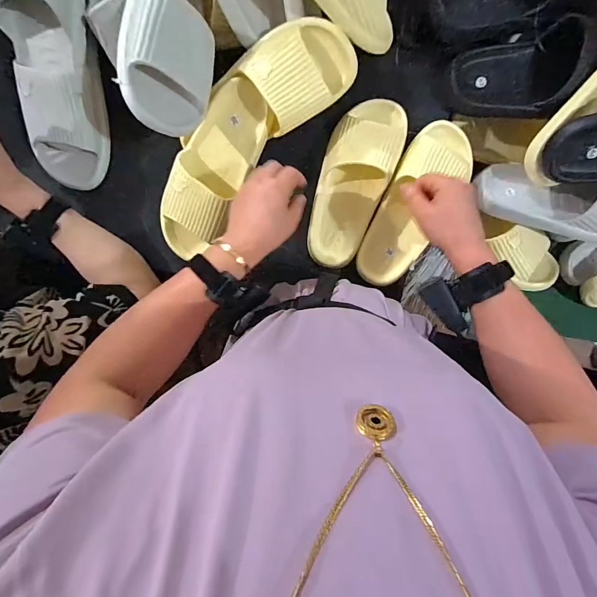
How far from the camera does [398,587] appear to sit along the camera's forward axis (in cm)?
15.1

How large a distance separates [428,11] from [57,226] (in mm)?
574

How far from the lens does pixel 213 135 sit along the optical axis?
0.52 meters

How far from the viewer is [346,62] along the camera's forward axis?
47.2 cm

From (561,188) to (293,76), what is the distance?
1.410 ft

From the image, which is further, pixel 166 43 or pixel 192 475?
pixel 166 43

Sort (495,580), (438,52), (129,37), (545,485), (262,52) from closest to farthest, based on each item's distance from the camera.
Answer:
(495,580)
(545,485)
(129,37)
(262,52)
(438,52)

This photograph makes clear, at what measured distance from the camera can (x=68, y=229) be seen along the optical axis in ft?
1.66

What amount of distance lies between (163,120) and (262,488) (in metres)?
0.42

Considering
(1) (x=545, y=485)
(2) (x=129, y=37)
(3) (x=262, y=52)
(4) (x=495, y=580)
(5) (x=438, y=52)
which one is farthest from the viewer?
(5) (x=438, y=52)

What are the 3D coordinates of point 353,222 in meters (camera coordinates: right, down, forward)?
(0.082, -0.110, 0.540)

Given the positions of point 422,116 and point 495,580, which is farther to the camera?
point 422,116

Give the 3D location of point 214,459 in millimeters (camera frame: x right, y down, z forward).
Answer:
(-45, 88, 195)

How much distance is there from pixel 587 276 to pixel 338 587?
0.68m

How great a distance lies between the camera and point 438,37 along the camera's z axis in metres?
0.52

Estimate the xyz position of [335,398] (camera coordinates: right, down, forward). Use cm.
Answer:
(2.5, 6.5, 23.3)

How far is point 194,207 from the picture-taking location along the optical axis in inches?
20.02

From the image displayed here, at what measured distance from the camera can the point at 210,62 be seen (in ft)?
1.54

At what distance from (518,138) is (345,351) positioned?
2.200 ft

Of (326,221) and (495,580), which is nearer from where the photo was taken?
(495,580)

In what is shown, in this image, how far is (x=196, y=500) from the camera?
0.18 m

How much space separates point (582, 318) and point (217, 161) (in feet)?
2.26

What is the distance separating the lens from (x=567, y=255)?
62.5 cm
